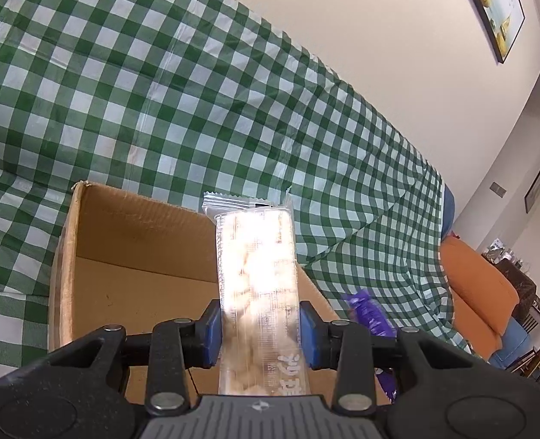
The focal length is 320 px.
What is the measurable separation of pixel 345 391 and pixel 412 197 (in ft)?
3.774

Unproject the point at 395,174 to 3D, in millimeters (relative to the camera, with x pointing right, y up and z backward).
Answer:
(408, 149, -981)

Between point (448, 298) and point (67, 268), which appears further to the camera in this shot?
point (448, 298)

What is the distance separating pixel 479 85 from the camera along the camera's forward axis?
122.7cm

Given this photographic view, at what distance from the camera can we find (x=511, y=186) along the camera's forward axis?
8.089 ft

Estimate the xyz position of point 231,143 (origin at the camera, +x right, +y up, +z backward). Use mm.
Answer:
(-77, 152, -623)

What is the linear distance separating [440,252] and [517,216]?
2.590m

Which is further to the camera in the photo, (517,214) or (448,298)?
(517,214)

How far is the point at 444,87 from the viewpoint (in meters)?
1.112

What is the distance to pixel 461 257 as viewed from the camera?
125.8 centimetres

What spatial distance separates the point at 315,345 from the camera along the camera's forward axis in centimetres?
10.2

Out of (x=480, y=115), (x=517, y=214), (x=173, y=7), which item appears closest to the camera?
(x=173, y=7)

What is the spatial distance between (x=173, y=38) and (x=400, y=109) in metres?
0.864

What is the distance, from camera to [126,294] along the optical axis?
0.354 meters

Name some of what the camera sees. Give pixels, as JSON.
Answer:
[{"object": "clear cereal pack", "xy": [256, 288]}]

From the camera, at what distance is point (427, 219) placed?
1.180 meters

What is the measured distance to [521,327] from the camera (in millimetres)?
1080

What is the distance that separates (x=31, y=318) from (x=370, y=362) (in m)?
0.344
